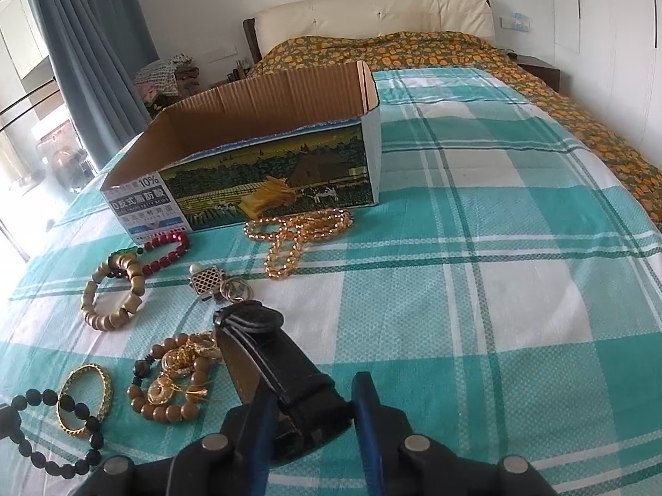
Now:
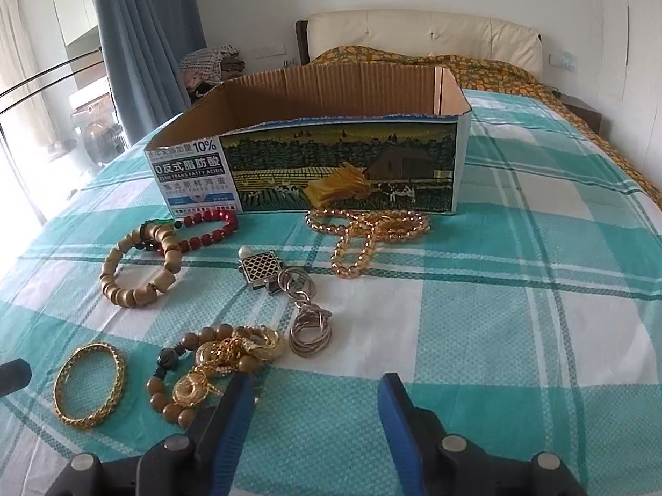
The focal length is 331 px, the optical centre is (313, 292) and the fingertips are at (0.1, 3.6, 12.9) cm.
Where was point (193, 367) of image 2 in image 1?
[160, 372]
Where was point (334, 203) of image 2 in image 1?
[267, 212]
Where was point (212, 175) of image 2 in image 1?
[160, 204]
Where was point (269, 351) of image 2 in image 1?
[216, 351]
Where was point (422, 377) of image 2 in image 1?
[342, 358]
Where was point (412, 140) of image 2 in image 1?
[322, 147]
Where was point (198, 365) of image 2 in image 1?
[164, 370]
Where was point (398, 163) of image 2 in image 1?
[315, 169]
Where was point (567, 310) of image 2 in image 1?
[486, 280]
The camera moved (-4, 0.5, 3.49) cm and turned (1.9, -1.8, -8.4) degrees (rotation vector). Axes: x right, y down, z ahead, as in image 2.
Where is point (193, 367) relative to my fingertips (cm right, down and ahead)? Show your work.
Same point in image 1: (160, 372)
Lens distortion: too large to triangulate
Depth ≈ 17.8 cm
Right of the camera ≈ -6.9 cm
Down from the camera ≈ 4.3 cm
From the fingertips = (right, down, depth) - fingertips = (-6.9, 4.3, 17.8) - (0.1, 3.6, 12.9) = (-7.0, 0.7, 4.9) cm
Between the fingers? no
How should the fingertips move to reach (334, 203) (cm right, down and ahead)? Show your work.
Same point in image 1: (267, 212)
Lens distortion: small
Without the rotation = (267, 212) rotated by (-1.9, 1.8, 8.4) degrees = (289, 219)
Disparity in x = 289 - 334 = -45 px
Pixels from centre = 289 - 313 = -24 px
Depth = (focal length * move right - pixels from centre * move ahead) / disparity = (331 * (-4) - (-24) * 3.49) / (-45) = (-1324 - (-83.76)) / (-45) = -1240.24 / (-45) = 27.6 cm
Right of the camera ≈ 1.8 cm
Down from the camera ≈ -7.6 cm
From the fingertips = (right, down, depth) - fingertips = (1.8, -7.6, 27.6) - (0.1, 3.6, 12.9) = (1.7, -11.2, 14.7) cm
Between the fingers? no
